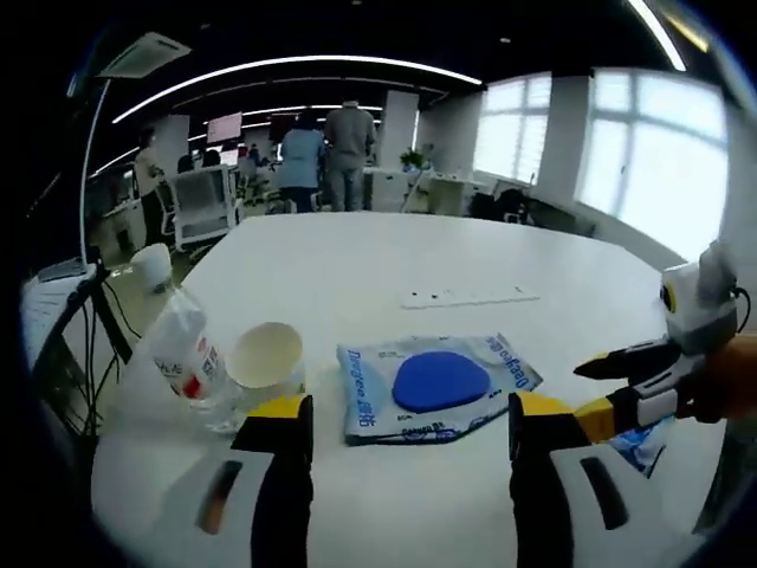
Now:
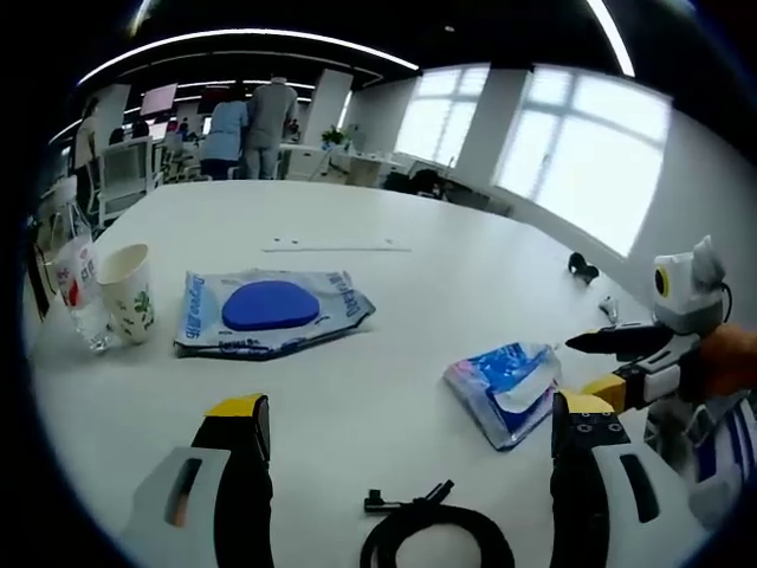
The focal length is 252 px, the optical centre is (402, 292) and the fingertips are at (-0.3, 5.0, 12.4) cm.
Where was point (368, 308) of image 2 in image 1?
[535, 378]
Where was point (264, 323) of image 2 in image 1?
[443, 404]
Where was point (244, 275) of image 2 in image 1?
[401, 344]
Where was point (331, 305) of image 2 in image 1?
[500, 377]
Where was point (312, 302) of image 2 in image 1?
[482, 374]
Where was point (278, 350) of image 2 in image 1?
[465, 431]
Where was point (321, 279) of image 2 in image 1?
[482, 347]
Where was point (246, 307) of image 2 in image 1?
[418, 386]
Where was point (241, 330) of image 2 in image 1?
[420, 412]
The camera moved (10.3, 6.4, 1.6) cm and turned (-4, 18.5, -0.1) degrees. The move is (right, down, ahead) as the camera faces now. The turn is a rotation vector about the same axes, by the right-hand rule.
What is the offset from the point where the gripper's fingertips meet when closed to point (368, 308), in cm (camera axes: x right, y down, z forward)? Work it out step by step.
In image 1: (535, 378)
Lens distortion: too large to triangulate
Depth ~ 27.7 cm
Right of the camera = (x - centre x) * depth / focal length = (368 - 402) * 27.7 / 252 = -3.7 cm
Down from the camera = (y - centre y) * depth / focal length = (308 - 292) * 27.7 / 252 = 1.8 cm
From the fingertips = (right, down, depth) - fingertips = (-3.7, 1.8, 27.7) - (-0.3, 5.0, 12.4) = (-3.4, -3.2, 15.3) cm
Between the fingers? no
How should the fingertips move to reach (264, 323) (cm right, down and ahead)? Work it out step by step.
In image 1: (443, 404)
Lens distortion: too large to triangulate
Depth ~ 22.4 cm
Right of the camera ~ -13.8 cm
Down from the camera ~ 3.1 cm
From the fingertips = (right, down, depth) - fingertips = (-13.8, 3.1, 22.4) - (-0.3, 5.0, 12.4) = (-13.5, -1.9, 10.0) cm
Between the fingers? no
